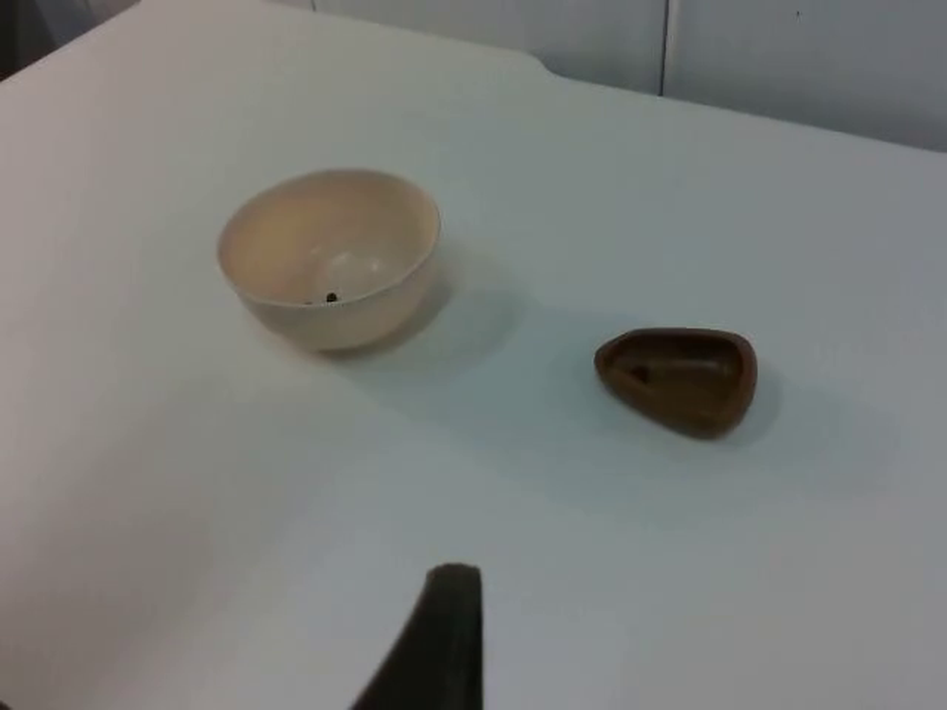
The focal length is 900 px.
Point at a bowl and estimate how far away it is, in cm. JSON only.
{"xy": [327, 255], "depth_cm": 65.5}
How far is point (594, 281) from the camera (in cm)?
63.6
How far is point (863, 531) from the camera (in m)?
0.47
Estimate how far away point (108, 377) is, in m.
0.61
